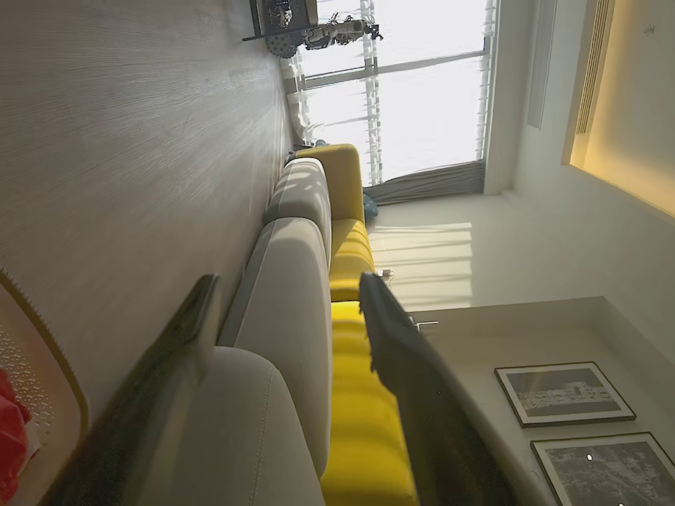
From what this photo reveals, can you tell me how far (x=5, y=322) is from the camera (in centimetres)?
33.1

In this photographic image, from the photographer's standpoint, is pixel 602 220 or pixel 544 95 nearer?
pixel 602 220

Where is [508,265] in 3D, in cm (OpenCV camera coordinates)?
(144.9, 10.4, 312.5)

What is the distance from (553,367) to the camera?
272.8 centimetres

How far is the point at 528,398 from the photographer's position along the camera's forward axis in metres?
2.496

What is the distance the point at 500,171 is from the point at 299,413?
13.840 feet

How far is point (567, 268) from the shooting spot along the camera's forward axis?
314.1 centimetres

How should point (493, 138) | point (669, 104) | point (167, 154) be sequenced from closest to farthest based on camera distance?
point (167, 154) → point (669, 104) → point (493, 138)

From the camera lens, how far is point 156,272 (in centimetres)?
85.0

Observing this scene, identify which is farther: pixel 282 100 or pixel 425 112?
pixel 425 112

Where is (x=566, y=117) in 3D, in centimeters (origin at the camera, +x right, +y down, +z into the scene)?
(217.0, -129.9, 343.9)

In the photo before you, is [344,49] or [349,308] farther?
[344,49]

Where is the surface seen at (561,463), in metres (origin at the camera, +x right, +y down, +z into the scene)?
(1.310, 1.239, 2.151)

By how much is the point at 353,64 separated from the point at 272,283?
315.8 cm

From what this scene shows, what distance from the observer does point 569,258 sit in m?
3.259

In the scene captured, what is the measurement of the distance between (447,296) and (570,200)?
1.839 m

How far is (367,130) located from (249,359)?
371.6 centimetres

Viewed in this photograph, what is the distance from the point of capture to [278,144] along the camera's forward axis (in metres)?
2.773

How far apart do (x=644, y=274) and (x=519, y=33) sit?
2.605 m

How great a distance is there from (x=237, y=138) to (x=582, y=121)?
3.284 meters

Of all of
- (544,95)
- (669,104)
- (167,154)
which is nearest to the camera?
(167,154)

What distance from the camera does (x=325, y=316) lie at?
1.452 metres

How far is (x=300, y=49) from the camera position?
326.9cm
